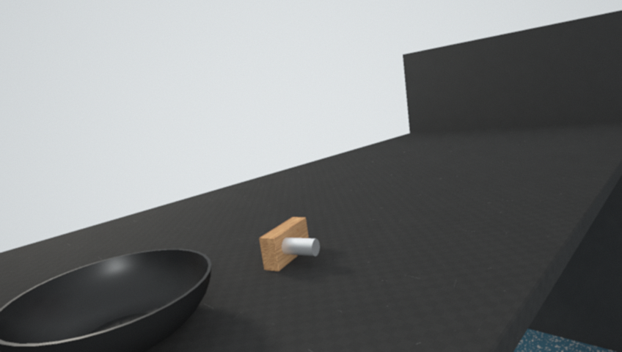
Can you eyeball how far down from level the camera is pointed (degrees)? 10
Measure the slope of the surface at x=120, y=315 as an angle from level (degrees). 5
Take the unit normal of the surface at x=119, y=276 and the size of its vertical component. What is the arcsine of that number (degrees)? 32
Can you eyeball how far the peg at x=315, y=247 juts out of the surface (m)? 0.043
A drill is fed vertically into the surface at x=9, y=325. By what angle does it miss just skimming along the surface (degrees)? 26
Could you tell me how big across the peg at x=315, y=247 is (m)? 0.021
